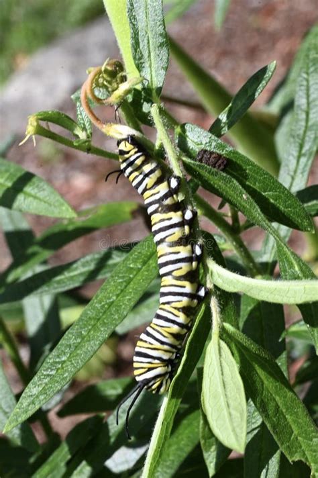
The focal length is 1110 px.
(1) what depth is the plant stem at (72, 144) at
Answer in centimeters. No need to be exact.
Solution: 19 cm or so.
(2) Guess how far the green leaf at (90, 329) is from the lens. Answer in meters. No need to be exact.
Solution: The green leaf at (90, 329) sits about 0.19 m away.
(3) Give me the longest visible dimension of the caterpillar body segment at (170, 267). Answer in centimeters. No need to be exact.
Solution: I'd put the caterpillar body segment at (170, 267) at 4 cm.
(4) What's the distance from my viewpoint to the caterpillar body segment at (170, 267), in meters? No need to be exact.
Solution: Roughly 0.19 m.
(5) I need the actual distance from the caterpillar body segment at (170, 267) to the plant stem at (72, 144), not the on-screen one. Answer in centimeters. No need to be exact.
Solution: Roughly 3 cm.
